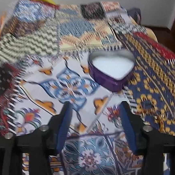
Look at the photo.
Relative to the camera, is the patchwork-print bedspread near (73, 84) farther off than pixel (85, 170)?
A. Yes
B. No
A. Yes
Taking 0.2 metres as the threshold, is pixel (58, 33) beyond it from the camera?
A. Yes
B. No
A. Yes
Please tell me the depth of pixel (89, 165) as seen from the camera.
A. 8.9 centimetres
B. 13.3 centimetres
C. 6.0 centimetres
B. 13.3 centimetres
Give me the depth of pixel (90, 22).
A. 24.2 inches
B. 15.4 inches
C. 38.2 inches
B. 15.4 inches
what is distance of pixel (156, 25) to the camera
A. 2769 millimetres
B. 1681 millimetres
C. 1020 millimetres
B. 1681 millimetres
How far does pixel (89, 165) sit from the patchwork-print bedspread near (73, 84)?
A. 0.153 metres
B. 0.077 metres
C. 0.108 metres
A. 0.153 metres
